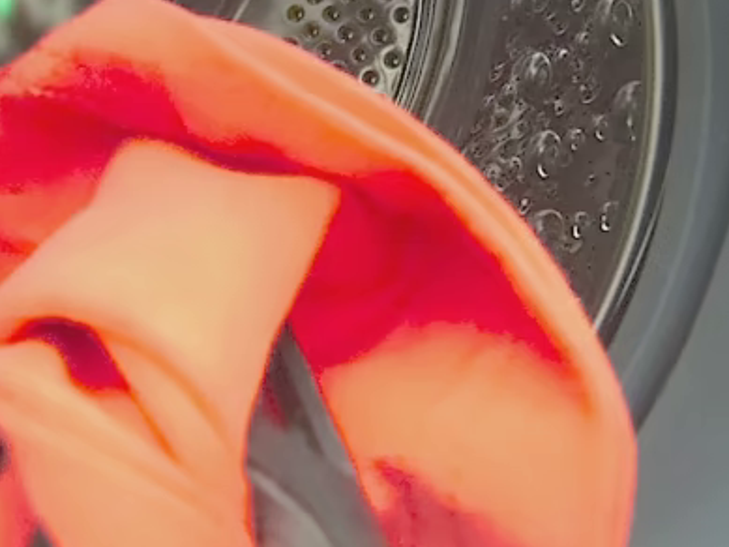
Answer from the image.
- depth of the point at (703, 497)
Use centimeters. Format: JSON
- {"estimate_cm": 21.9}
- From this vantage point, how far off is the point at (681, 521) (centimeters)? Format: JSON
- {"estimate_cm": 22.3}
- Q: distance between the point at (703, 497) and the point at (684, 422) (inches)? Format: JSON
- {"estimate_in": 0.6}
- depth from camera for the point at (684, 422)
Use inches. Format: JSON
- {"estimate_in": 8.8}
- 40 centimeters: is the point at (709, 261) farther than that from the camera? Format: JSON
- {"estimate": false}
